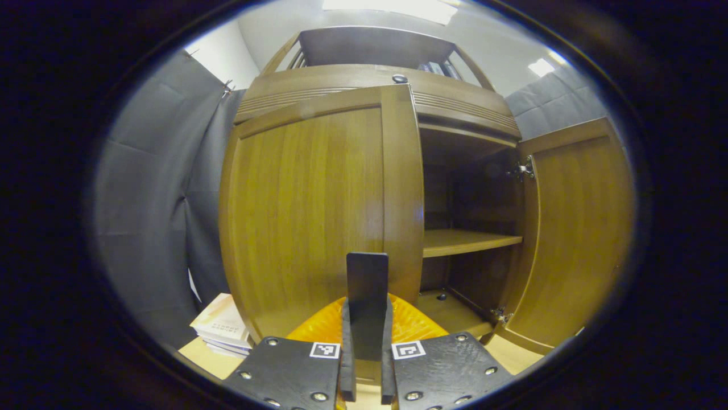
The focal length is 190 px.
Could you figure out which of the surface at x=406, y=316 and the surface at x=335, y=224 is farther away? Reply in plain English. That's the surface at x=335, y=224.
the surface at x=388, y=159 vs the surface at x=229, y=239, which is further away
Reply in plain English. The more distant is the surface at x=229, y=239.
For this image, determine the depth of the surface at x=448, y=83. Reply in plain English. The depth is 21cm.
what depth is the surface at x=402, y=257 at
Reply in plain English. I'd say 15cm.
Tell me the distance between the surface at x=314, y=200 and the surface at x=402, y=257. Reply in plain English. Approximately 10cm.
